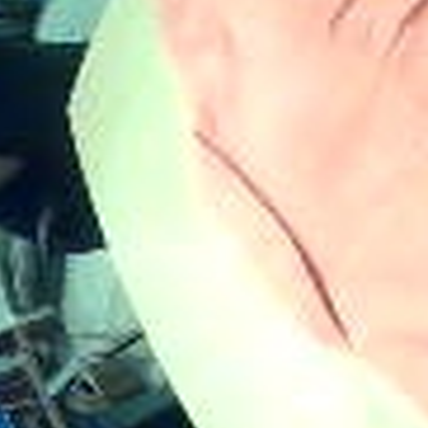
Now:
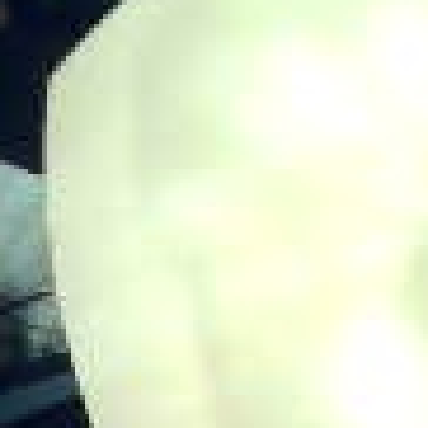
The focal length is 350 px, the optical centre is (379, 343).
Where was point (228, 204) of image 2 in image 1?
[156, 81]
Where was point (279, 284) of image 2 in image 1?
[183, 95]
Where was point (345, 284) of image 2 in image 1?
[208, 66]
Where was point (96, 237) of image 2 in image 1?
[109, 163]
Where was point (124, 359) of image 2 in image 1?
[134, 225]
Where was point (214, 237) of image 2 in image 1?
[154, 102]
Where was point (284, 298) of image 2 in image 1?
[186, 100]
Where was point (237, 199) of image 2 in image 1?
[159, 75]
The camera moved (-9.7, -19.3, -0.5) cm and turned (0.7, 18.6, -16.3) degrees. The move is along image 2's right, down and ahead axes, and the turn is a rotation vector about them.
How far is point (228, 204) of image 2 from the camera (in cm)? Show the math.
In image 1: (156, 81)
Lens distortion: too large to triangulate
Estimated depth ≈ 16.2 cm
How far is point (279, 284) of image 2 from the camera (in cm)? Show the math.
In image 1: (183, 95)
Lens distortion: too large to triangulate
Estimated depth ≈ 16.2 cm
